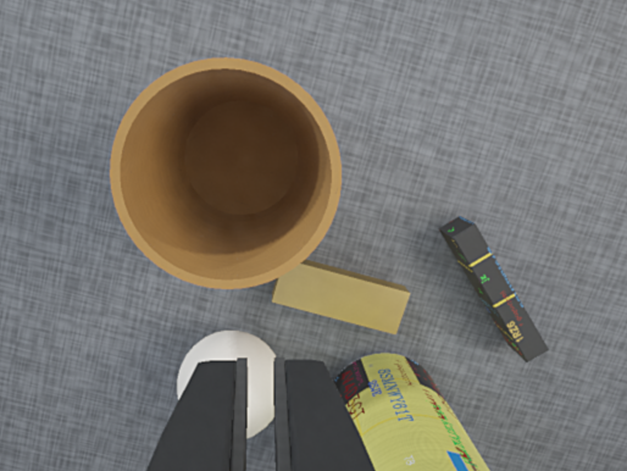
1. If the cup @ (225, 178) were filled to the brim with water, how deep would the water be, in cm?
9.5
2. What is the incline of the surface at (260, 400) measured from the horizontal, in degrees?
37
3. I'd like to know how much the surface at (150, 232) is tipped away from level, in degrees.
90
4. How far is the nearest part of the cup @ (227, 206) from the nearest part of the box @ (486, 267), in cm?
7.8
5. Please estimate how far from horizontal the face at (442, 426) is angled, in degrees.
90
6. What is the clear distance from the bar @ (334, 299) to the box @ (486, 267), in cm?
3.3
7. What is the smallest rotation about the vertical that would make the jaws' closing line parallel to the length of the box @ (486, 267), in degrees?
57
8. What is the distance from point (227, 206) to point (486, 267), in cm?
14.1
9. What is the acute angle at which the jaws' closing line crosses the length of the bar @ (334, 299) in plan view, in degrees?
15
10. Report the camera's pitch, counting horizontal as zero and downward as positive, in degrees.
76
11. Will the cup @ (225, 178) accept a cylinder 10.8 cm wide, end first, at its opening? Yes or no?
No
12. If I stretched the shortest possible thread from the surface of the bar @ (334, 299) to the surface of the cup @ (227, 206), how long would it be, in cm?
2.2
